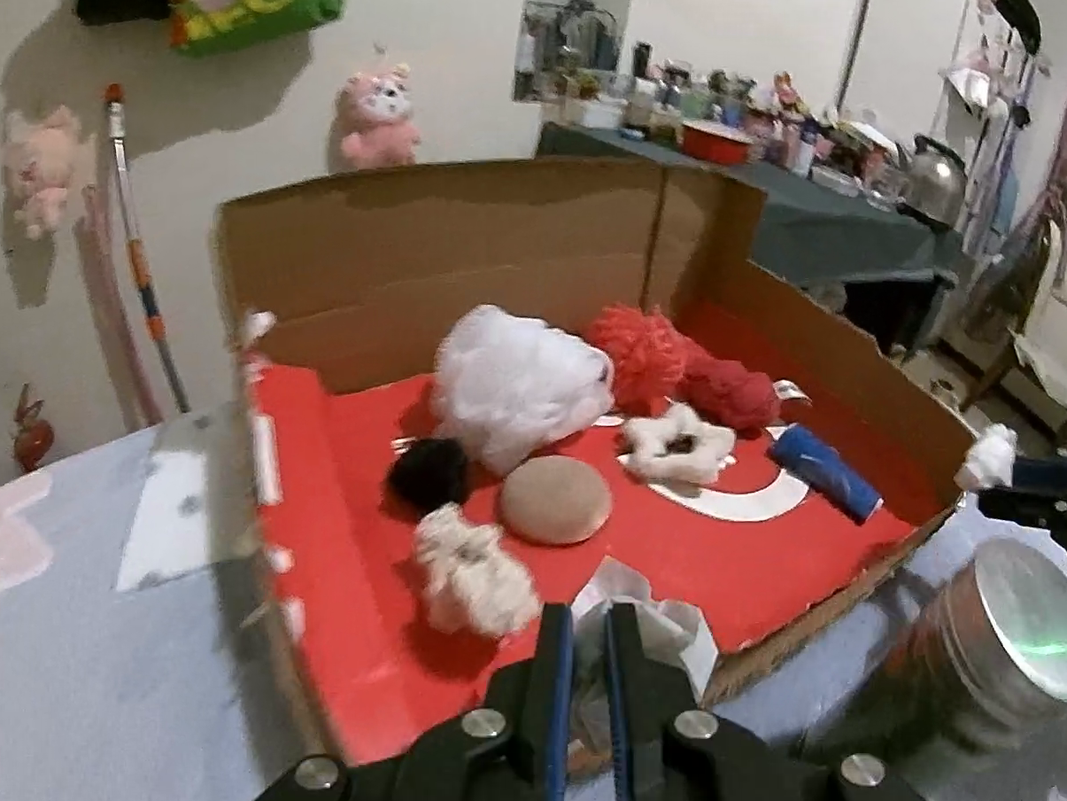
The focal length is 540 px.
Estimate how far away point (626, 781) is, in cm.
7.2
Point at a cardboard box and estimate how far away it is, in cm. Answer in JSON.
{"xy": [366, 268], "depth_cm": 27.2}
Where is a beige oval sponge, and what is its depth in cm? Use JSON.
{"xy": [552, 501], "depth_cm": 26.1}
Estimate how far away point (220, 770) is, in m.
0.151
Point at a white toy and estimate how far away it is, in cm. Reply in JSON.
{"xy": [479, 588], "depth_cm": 17.8}
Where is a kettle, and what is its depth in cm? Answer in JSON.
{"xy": [937, 184], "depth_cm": 109.8}
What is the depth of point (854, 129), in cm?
134.2
